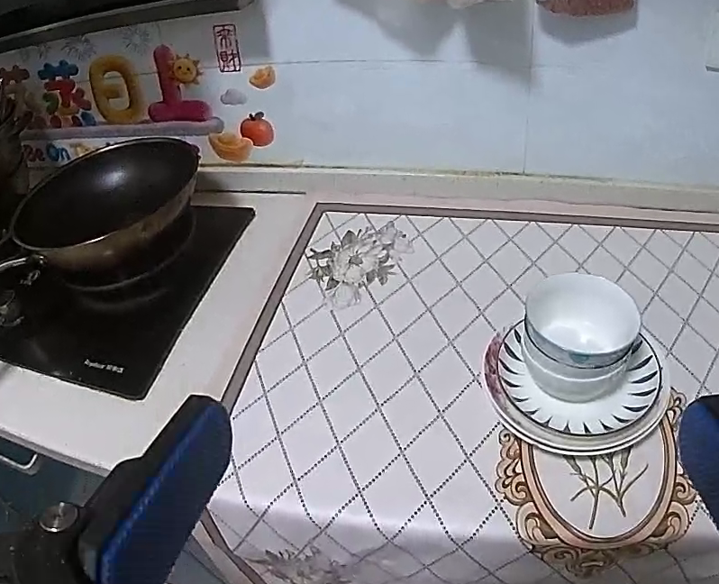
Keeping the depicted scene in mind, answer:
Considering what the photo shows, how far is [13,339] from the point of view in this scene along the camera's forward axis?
0.732m

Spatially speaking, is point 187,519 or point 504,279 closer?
point 187,519

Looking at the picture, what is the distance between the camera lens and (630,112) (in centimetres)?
71.7

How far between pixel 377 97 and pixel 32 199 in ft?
1.892

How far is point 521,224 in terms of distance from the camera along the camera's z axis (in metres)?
0.812

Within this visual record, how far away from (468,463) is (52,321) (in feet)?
2.072

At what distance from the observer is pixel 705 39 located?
60.3 cm

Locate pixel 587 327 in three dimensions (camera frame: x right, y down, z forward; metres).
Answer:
(0.235, 0.040, 0.541)

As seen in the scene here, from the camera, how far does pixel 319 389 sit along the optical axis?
2.055 ft

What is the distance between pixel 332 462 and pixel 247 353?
19.4 cm

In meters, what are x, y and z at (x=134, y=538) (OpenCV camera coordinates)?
(-0.038, 0.041, 0.080)

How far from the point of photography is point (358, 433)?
577mm

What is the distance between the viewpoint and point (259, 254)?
825mm

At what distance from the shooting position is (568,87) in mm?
719

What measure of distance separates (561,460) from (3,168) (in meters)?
0.960

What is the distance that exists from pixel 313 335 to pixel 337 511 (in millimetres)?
243

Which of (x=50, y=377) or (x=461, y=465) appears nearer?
(x=461, y=465)

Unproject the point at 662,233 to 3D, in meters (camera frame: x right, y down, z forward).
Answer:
(0.467, -0.084, 0.759)

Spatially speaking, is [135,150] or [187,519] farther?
[135,150]

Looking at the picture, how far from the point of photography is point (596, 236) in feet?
2.528

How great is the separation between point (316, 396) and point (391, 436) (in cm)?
10.2

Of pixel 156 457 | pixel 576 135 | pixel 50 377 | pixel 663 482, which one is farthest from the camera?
pixel 576 135

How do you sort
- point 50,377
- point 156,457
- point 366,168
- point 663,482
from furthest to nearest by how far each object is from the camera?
point 366,168, point 50,377, point 663,482, point 156,457
